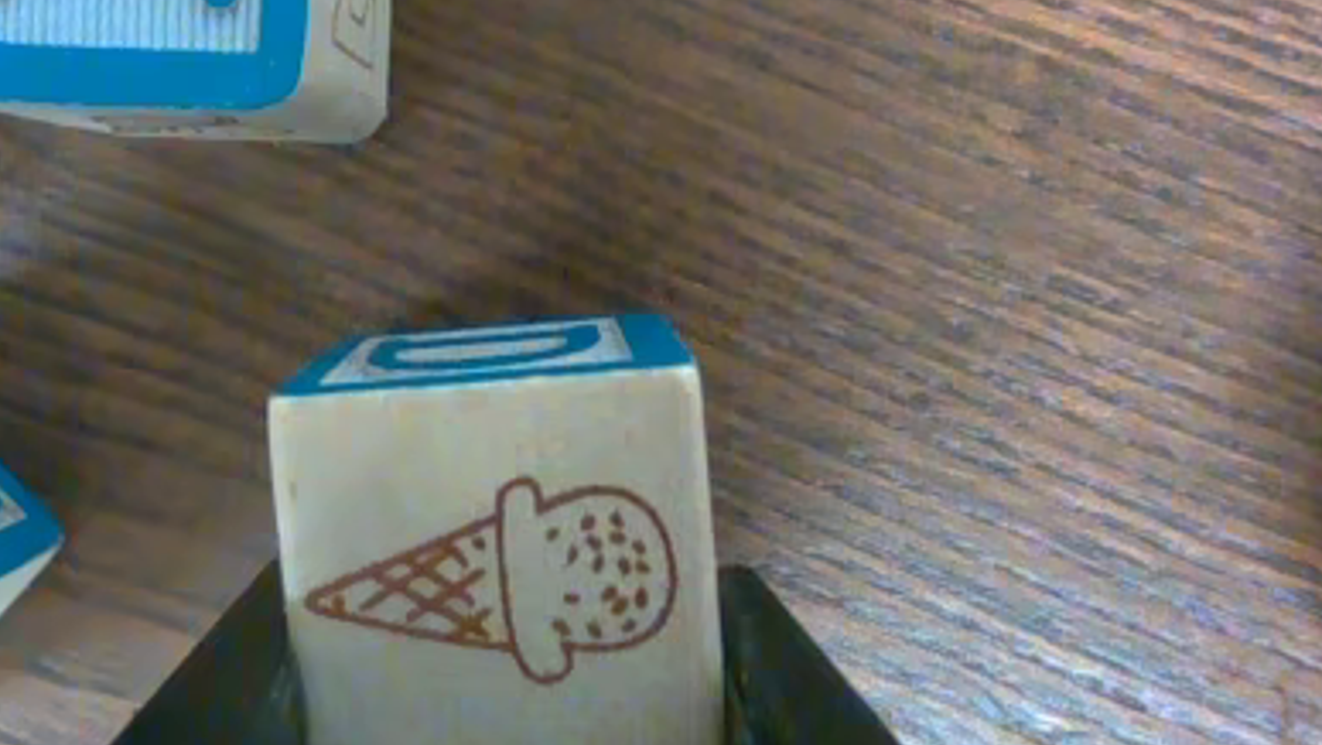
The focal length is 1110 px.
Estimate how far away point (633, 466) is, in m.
0.08
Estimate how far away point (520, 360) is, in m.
0.09
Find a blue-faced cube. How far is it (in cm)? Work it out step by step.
Location: (490, 452)
Edges: (285, 585), (710, 551)
Size in the image = sqrt((710 - 285)^2 + (585 - 551)^2) = 426 px
True size ≈ 3.0 cm
Distance from the camera = focal length * true size / size in the image = 1110 * 3.0 / 426 = 7.8 cm
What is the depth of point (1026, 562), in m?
0.10
